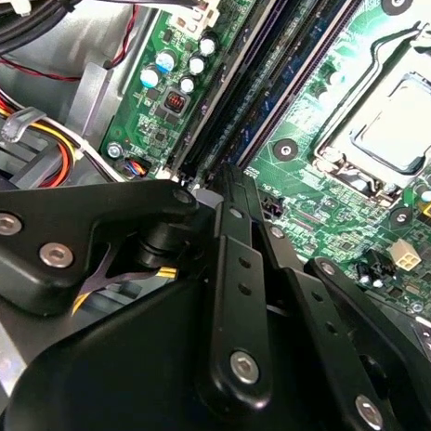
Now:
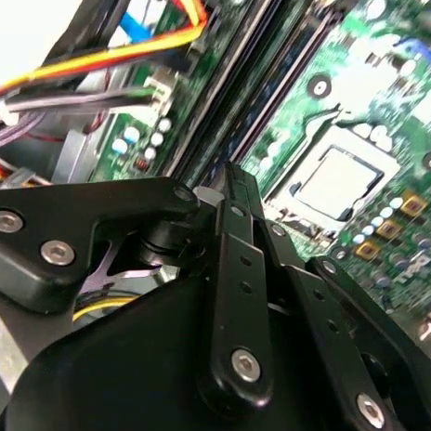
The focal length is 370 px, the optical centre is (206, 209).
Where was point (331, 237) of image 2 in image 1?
[393, 195]
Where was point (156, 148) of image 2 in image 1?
[195, 77]
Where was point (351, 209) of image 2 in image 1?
[423, 158]
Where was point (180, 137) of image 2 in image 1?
[225, 64]
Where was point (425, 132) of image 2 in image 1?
out of view
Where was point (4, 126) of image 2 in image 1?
[13, 18]
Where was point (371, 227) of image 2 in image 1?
out of view
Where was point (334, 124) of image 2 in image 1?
[412, 47]
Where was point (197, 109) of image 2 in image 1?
[247, 26]
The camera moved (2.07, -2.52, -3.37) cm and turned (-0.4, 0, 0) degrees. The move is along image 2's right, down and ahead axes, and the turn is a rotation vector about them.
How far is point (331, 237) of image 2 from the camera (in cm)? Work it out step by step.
Same point in image 1: (393, 195)
Lens distortion: small
With the camera's turn undone = (393, 195) rotated by (0.4, 0, 0) degrees = (393, 192)
Parallax in x = 393 - 331 = 62 px
Pixels from centre = 393 - 206 = 187 px
Depth = (focal length * move right - pixels from centre * move ahead) / parallax = (370 * 2.07 - 187 * (-3.37)) / 62 = (765.9 - (-630.19)) / 62 = 1396.09 / 62 = 22.5 cm
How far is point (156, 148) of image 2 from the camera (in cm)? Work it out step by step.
Same point in image 1: (195, 77)
Lens distortion: small
With the camera's turn undone = (195, 77) rotated by (0.4, 0, 0) degrees = (195, 74)
Parallax in y = 74 - 148 = -74 px
Pixels from centre = 74 - 209 = -135 px
Depth = (focal length * move down - pixels from centre * move ahead) / parallax = (370 * (-2.52) - (-135) * (-3.37)) / (-74) = (-932.4 - 454.95) / (-74) = -1387.35 / (-74) = 18.7 cm
